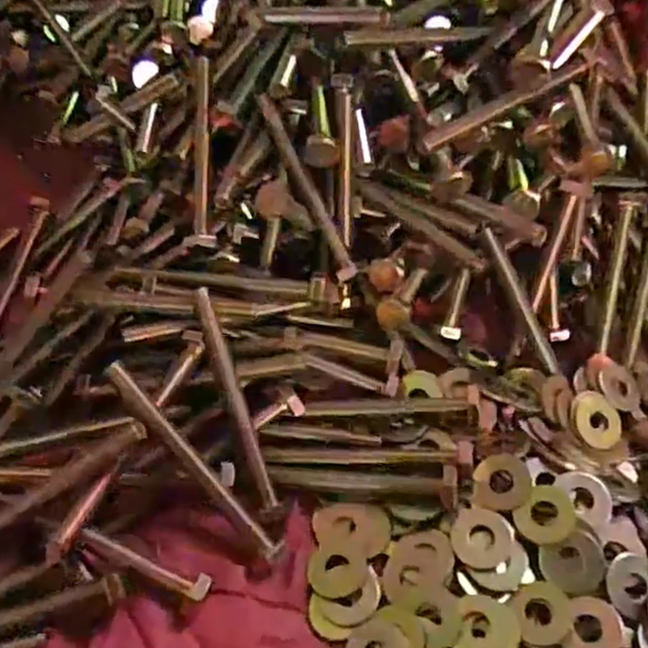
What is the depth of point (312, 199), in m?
0.343
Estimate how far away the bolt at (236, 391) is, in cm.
30.3
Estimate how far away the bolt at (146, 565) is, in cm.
26.6
